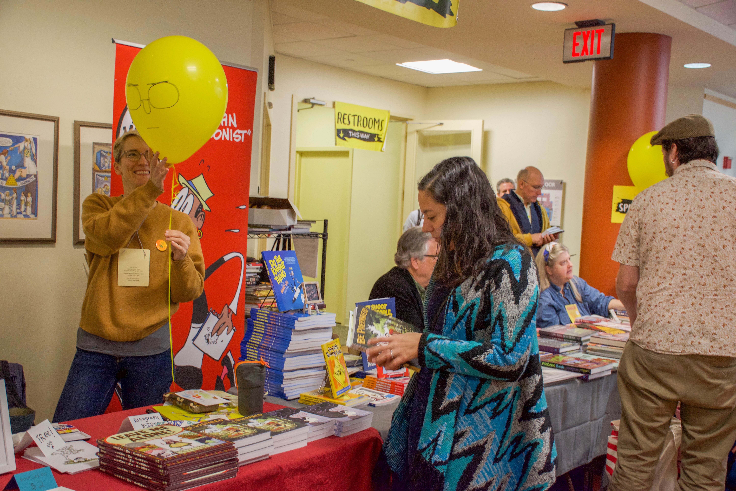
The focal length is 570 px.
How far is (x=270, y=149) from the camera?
5816 mm

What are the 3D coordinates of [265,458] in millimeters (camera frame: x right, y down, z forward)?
(-266, 551, 1474)

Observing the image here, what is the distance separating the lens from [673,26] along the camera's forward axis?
13.3ft

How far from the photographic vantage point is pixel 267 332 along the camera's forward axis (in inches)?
84.0

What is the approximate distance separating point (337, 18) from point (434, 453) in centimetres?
353

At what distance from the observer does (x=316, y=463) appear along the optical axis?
1.53 metres

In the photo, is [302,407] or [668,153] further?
[668,153]

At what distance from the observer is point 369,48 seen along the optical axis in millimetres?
5633

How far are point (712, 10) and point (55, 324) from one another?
4.84m

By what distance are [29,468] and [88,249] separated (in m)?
0.87

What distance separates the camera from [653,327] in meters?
2.09

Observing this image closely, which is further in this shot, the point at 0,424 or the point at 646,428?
the point at 646,428

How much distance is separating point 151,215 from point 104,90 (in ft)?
4.77

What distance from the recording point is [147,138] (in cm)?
188

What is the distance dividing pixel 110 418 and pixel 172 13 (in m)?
2.54

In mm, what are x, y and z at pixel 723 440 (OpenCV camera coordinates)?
(1321, 727, 2121)

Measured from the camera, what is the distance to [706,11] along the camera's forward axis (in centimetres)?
418

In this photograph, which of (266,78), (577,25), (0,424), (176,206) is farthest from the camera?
(266,78)

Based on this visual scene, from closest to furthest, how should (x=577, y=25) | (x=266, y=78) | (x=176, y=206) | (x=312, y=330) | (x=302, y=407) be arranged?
(x=302, y=407) → (x=312, y=330) → (x=176, y=206) → (x=577, y=25) → (x=266, y=78)

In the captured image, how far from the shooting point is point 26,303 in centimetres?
293

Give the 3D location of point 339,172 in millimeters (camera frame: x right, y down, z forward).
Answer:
(-372, -944, 7340)

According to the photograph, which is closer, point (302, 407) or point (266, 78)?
point (302, 407)

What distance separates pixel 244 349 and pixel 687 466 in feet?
5.71
